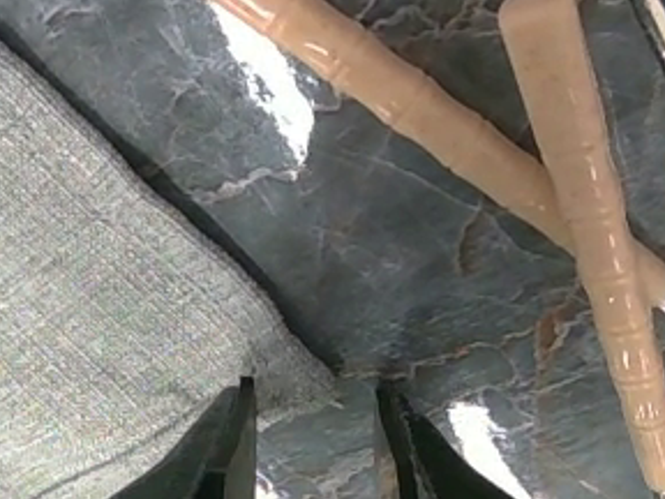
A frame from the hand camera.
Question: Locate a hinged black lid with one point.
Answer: Not in this picture

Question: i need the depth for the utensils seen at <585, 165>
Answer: 10.3 centimetres

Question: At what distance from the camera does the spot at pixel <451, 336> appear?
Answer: 14.0 centimetres

